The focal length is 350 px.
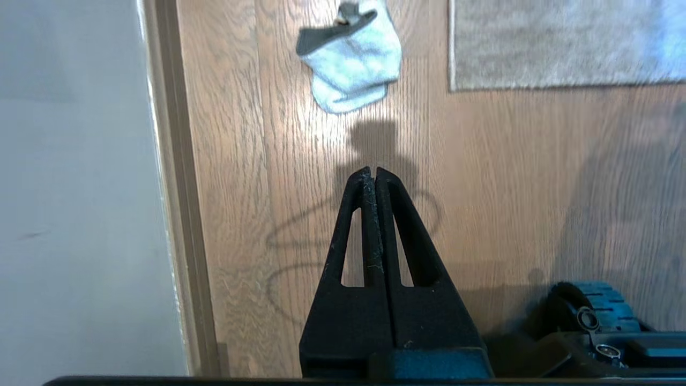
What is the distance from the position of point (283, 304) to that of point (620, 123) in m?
0.604

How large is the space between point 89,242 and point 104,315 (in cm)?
8.7

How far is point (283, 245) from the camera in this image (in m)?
0.580

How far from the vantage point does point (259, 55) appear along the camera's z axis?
52.0 centimetres

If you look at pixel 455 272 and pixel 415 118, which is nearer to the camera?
pixel 415 118

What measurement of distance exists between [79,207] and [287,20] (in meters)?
0.363

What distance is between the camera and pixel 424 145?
1.776 ft

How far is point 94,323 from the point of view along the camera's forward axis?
366 mm

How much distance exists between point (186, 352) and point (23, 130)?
0.396 m

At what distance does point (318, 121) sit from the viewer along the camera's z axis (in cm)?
53.9

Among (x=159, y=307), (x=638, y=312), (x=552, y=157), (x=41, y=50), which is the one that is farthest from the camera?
(x=638, y=312)

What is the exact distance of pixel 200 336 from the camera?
56.5 cm

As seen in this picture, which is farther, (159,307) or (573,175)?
(573,175)

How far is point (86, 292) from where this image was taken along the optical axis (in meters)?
0.355

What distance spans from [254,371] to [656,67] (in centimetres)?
79.5

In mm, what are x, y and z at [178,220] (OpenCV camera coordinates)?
(-241, 31, 510)

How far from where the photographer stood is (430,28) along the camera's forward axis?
50.5 cm

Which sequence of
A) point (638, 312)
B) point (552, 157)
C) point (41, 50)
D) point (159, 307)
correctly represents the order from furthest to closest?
1. point (638, 312)
2. point (552, 157)
3. point (159, 307)
4. point (41, 50)

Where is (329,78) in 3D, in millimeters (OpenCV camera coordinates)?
(-19, -170, 489)

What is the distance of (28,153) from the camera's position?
28.9cm

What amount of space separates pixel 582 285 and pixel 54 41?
2.266ft

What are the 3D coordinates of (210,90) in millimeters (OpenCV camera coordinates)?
(-201, -166, 531)

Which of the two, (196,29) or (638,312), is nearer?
(196,29)
